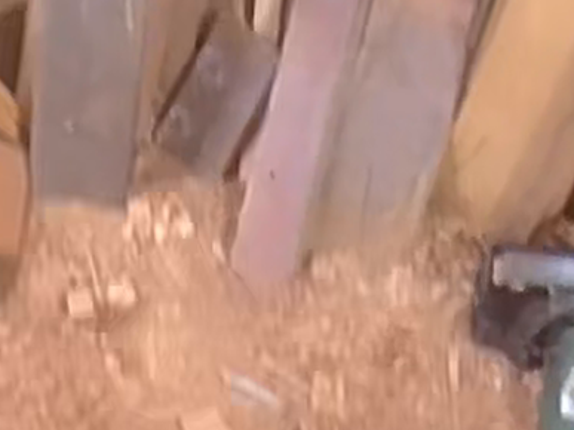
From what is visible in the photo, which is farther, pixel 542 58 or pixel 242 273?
pixel 242 273

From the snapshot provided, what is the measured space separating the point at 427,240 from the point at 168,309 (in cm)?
32.5

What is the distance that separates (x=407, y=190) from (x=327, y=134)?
0.120 meters

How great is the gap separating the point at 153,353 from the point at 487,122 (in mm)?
475

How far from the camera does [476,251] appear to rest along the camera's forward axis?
1406mm

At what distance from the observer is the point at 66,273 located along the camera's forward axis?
4.688 ft

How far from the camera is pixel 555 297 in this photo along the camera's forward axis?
1.290 metres

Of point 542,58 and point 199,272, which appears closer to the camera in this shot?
point 542,58

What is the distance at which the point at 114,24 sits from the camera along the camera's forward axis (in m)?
1.340

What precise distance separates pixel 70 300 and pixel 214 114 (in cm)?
29.1

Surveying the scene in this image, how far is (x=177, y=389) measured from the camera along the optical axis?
1.375 meters

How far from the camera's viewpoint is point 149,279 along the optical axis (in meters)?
1.435

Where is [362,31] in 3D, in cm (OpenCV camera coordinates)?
(8.8, -21.1, 137.7)

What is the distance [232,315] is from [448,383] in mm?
270

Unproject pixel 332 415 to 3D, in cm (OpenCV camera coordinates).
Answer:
(5.3, 23.3, 134.9)

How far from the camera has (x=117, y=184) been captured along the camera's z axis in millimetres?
1451

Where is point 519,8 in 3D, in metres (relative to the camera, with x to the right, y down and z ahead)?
(0.246, -0.218, 1.254)

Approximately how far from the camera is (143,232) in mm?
1456

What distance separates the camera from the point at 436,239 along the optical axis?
4.661ft

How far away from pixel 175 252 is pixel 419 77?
14.24 inches

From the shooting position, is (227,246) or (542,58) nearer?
(542,58)
